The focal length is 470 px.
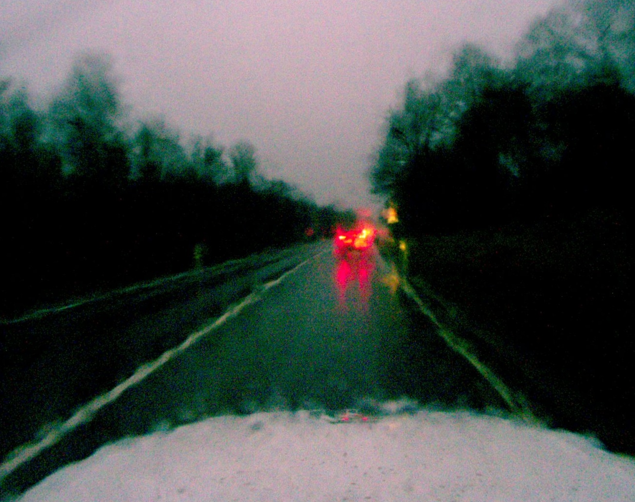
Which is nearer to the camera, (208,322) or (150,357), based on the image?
(150,357)

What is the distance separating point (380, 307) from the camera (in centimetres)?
3526

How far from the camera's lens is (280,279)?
14.8m

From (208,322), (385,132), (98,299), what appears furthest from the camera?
(385,132)

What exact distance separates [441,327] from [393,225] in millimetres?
28020

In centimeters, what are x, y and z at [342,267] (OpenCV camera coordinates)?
(148, 87, 2624)

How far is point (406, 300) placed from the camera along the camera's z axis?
3502 cm

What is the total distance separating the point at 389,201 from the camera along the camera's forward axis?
35.1 meters

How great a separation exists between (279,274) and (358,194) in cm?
2049

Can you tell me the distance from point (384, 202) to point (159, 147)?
68.3 ft

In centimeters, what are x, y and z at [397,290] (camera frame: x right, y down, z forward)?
(607, 287, 3526)

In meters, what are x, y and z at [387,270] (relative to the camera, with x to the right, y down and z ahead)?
(5.35, 1.38, 35.39)

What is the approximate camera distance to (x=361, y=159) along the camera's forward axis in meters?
34.9

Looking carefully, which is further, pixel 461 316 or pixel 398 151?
pixel 398 151

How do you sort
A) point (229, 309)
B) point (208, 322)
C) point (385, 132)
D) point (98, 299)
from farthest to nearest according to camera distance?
point (385, 132), point (98, 299), point (229, 309), point (208, 322)

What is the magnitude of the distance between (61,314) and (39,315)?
62 cm

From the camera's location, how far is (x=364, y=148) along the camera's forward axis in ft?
114

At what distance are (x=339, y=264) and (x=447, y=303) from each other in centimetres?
1648

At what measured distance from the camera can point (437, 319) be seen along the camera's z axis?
26.0 feet

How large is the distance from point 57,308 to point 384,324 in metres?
27.3

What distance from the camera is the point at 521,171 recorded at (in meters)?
28.6

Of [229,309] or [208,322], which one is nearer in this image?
[208,322]

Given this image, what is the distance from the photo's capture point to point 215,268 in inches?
860
